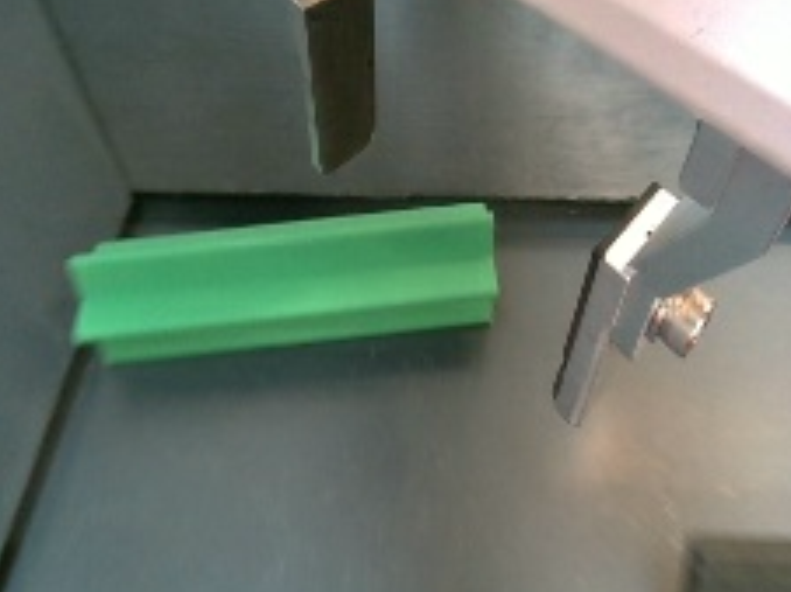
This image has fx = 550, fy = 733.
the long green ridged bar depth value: 19.7 cm
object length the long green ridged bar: 14.8 cm
